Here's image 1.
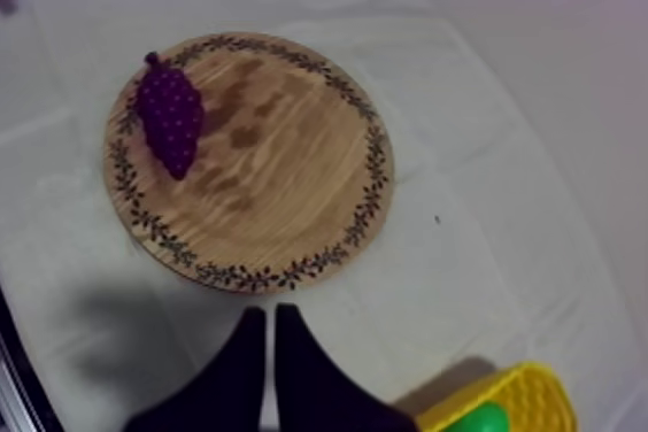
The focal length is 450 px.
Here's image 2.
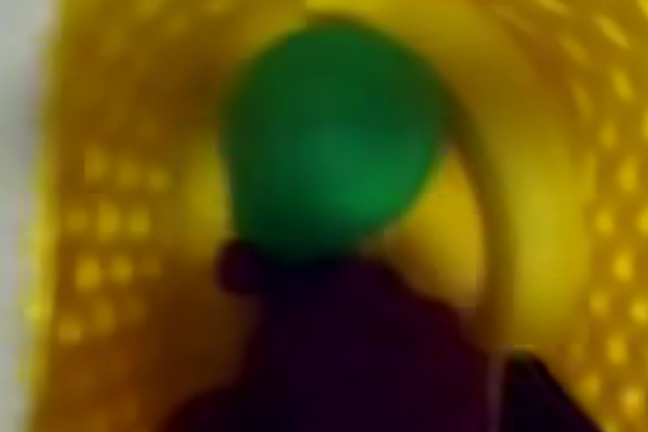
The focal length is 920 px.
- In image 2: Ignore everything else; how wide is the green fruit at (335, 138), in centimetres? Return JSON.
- {"result_cm": 6.0}
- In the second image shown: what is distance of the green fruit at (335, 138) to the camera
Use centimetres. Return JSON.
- {"result_cm": 24.4}
